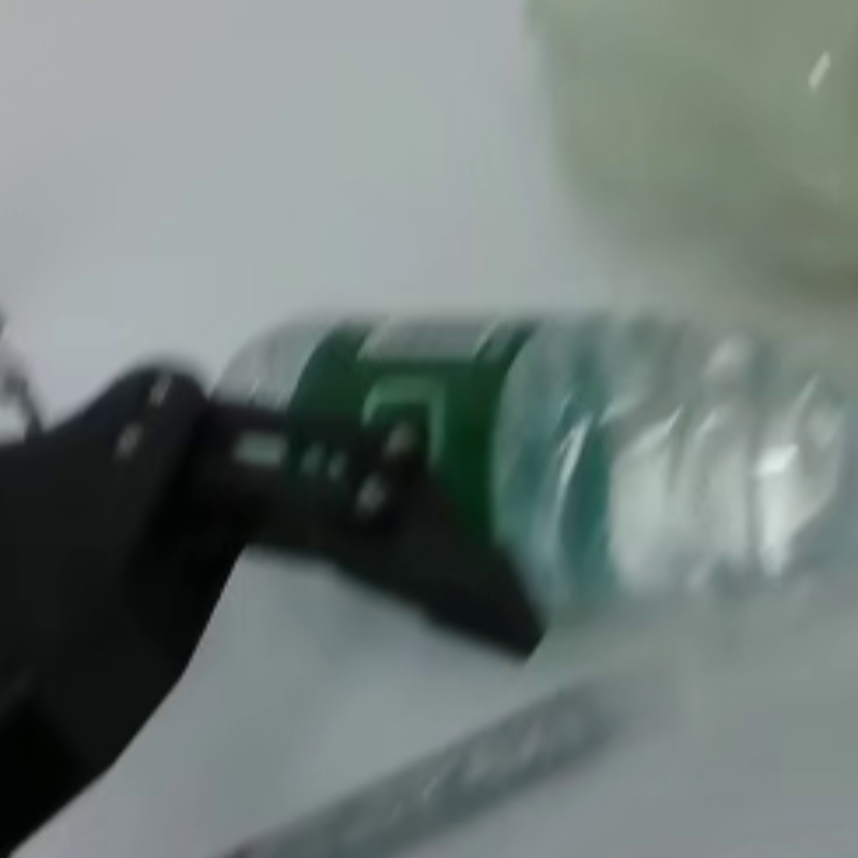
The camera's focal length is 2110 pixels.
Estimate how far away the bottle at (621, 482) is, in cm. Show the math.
True size ≈ 5.7 cm
Edge pixels: (617, 315), (624, 599)
Size in pixels = √((624 − 617)² + (599 − 315)²) = 284 px
Depth = focal length × true size / size in pixels = 2110 × 5.7 / 284 = 42.3 cm
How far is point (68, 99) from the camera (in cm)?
67.5
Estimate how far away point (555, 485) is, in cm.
41.8
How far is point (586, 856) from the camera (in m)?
0.422
